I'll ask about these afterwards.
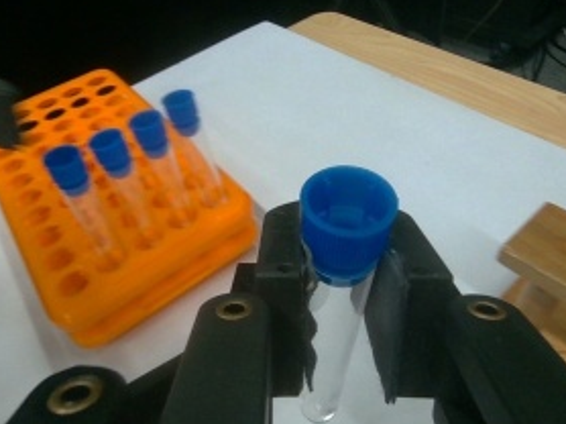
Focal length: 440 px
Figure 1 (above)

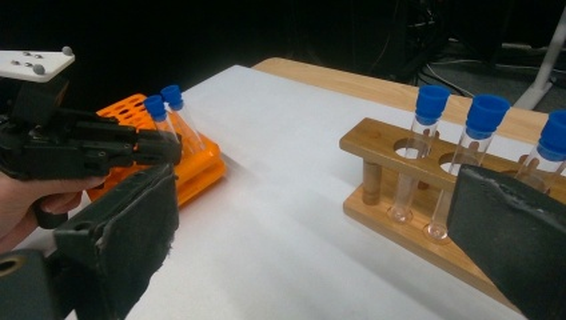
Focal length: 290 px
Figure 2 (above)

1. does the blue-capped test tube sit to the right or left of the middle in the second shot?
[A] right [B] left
A
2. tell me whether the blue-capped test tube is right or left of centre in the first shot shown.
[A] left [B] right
A
